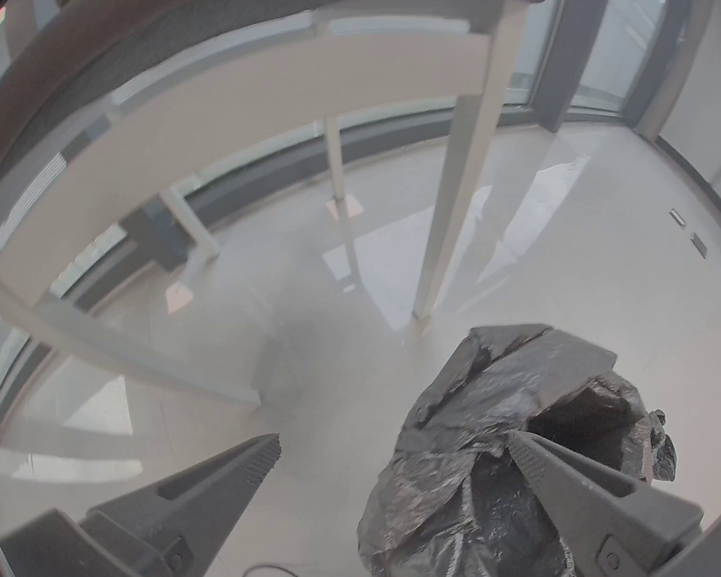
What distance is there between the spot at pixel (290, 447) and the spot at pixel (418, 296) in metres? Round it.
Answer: Roughly 0.32 m
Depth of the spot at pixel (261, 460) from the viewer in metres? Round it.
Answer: Roughly 0.08 m
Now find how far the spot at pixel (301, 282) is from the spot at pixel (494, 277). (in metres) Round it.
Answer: Roughly 0.39 m
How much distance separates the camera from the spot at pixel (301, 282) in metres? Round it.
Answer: Roughly 0.49 m
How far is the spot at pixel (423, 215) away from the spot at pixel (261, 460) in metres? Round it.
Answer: Roughly 0.57 m
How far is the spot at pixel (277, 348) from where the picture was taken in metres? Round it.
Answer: Roughly 0.43 m
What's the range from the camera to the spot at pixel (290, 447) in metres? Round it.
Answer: Roughly 0.34 m
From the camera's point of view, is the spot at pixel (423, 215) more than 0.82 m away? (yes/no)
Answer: No
